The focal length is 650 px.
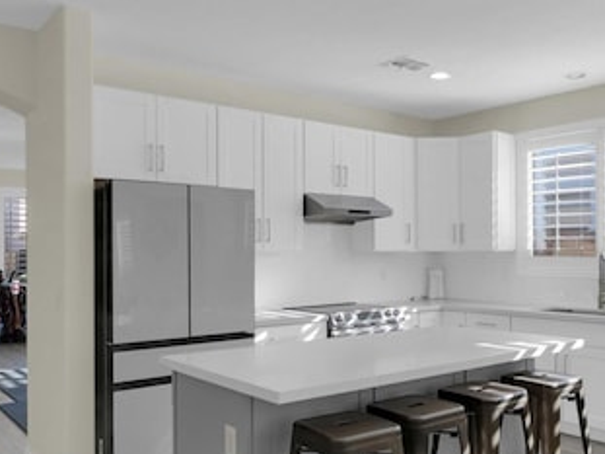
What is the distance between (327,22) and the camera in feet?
12.5

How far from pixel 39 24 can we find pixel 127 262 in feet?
4.92

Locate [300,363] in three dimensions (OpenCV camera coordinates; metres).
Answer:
(0.00, 0.56, 2.61)

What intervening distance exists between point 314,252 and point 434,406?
10.5 feet

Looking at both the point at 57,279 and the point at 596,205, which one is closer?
the point at 57,279

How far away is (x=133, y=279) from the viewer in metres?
3.68

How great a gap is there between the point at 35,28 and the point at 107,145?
782 mm

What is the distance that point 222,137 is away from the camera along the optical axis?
15.1ft

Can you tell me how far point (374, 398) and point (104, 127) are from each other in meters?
2.43

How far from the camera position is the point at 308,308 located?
535 centimetres

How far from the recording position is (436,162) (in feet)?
19.1

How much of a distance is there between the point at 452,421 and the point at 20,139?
6.48 meters

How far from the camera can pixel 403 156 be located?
5813 mm

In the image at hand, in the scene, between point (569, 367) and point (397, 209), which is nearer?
point (569, 367)

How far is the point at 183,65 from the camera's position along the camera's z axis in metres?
4.73

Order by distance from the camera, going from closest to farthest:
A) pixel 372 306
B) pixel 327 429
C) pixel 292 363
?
pixel 327 429 < pixel 292 363 < pixel 372 306

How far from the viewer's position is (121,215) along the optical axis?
3.65 meters

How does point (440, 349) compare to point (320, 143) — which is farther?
point (320, 143)

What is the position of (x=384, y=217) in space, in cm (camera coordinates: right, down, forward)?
(70, -7, 545)

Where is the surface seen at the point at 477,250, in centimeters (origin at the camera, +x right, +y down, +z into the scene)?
(153, 21, 555)

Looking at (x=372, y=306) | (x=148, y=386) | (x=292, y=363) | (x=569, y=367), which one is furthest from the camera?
(x=372, y=306)

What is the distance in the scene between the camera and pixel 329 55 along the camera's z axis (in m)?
4.43

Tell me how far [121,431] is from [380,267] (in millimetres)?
3076
